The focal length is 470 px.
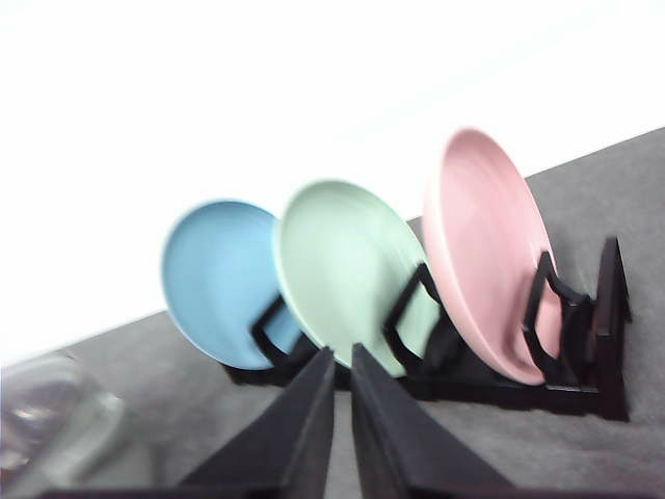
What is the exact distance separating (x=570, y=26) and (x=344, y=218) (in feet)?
1.464

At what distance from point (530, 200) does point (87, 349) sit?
30.30 inches

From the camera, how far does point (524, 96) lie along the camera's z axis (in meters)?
0.693

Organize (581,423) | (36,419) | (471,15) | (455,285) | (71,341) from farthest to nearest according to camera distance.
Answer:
(71,341), (471,15), (36,419), (581,423), (455,285)

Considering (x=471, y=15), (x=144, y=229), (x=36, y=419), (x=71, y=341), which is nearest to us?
(x=36, y=419)

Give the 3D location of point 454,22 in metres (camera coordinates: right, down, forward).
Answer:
(0.157, -0.314, 0.656)

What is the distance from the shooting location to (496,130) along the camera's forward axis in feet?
2.351

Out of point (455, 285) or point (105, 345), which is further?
point (105, 345)

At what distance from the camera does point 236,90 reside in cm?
70.8

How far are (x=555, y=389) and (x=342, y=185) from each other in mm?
266

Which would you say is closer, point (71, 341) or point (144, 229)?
point (144, 229)

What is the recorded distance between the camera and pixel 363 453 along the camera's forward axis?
0.326 feet

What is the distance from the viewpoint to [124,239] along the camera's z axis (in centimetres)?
81.6

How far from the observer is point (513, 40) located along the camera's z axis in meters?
0.662

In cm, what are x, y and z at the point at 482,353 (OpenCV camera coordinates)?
(9.4, 7.1, 31.6)

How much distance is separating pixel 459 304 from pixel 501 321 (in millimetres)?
103

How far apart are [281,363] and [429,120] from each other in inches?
16.92

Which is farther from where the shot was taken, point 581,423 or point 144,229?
point 144,229

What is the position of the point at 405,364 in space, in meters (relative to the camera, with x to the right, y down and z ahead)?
(0.057, 0.104, 0.420)

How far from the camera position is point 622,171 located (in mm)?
635

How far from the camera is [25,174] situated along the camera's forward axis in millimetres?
770

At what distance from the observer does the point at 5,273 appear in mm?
846

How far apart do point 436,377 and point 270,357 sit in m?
0.190
